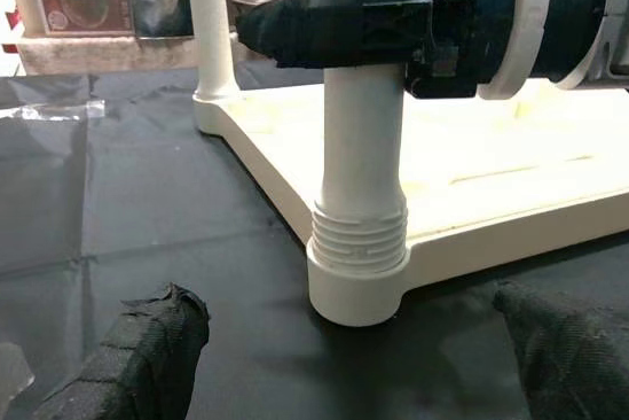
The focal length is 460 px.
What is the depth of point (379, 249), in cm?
24.0
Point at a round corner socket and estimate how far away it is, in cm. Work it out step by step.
Location: (351, 300)
Edges: (308, 281), (404, 291)
Span in pixels = sqrt((404 - 308)^2 + (291 - 281)^2) = 97 px
Real span: about 5.5 cm
Depth = focal length * real span / span in pixels = 460 * 5.5 / 97 = 26.1 cm
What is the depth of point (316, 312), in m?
0.27
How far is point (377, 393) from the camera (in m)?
0.22
